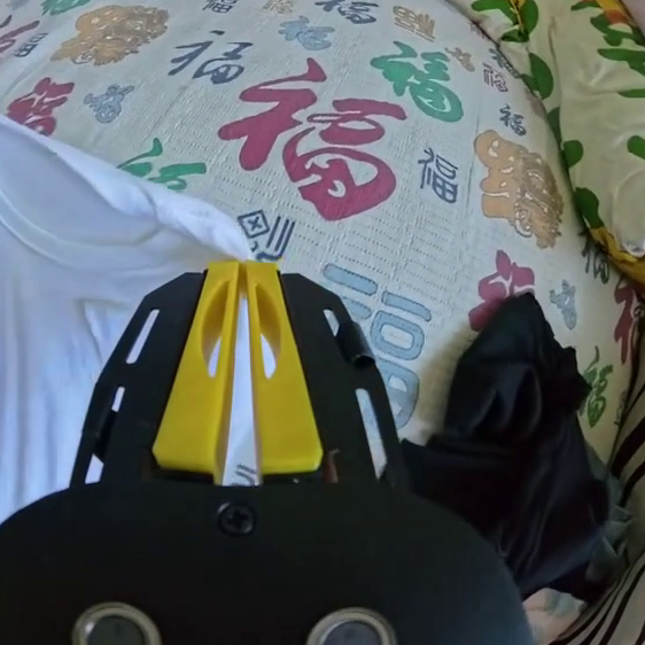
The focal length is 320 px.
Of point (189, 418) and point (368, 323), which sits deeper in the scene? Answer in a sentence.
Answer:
Point (368, 323), it's more distant.
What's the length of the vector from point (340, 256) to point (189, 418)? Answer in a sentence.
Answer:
It comes to 28.7 centimeters.
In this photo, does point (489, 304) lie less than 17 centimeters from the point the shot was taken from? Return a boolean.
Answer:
False
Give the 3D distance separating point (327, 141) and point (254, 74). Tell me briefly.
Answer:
~14.5 centimeters
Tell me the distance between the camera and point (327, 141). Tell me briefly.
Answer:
About 34.9 centimeters from the camera.
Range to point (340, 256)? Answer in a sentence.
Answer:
Its depth is about 33.5 centimeters.
